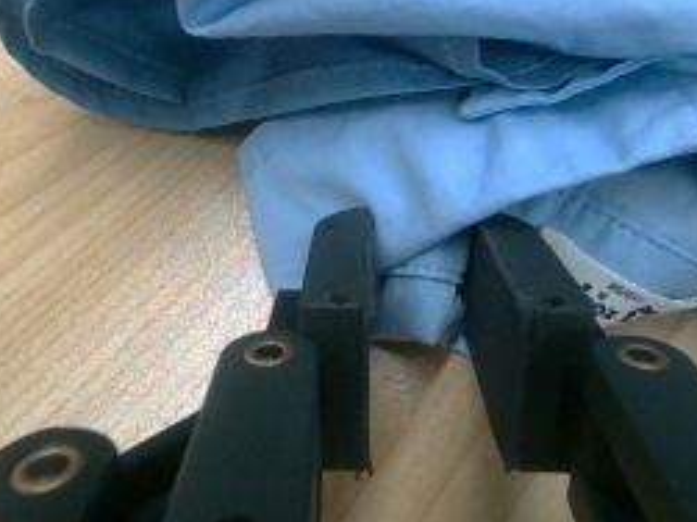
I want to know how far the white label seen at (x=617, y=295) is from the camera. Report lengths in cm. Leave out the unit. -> 9.2
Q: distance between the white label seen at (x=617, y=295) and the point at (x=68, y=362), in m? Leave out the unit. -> 0.096
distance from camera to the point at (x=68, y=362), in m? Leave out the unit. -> 0.112
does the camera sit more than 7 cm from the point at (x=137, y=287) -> yes
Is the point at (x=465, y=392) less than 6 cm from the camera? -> no
